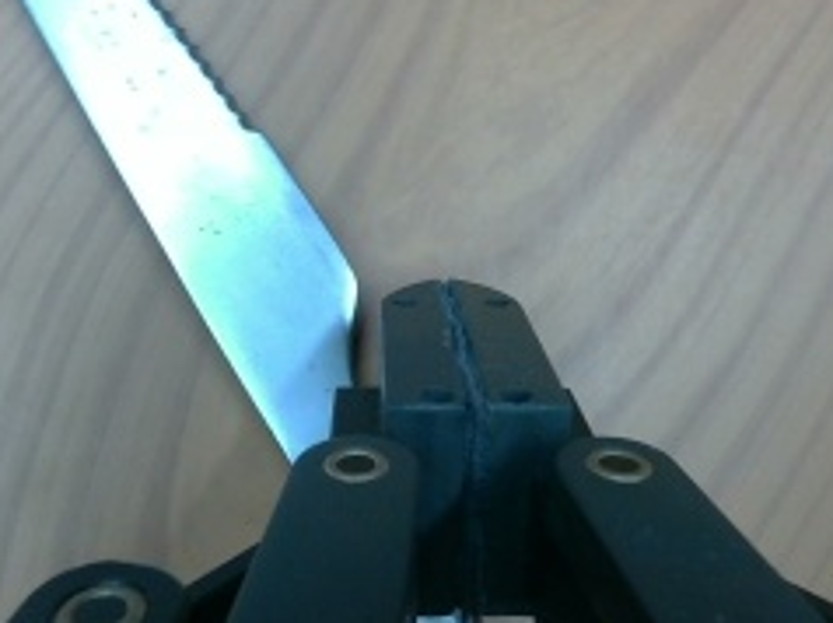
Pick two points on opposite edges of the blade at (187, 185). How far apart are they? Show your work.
Physical size ≈ 2.0 cm
Edge pixels: (143, 212), (264, 140)
Size in the image = √((264 - 143)² + (212 - 140)²) = 141 px
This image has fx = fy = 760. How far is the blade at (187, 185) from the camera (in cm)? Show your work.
Distance from the camera = focal length · physical size / size in the image = 760 · 2.0 / 141 = 10.8 cm
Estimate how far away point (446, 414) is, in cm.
7.8
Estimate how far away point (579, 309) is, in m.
0.115
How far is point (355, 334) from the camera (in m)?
0.105
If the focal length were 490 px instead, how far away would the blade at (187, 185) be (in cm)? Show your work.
Distance from the camera = focal length · physical size / size in the image = 490 · 2.0 / 141 = 7.0 cm
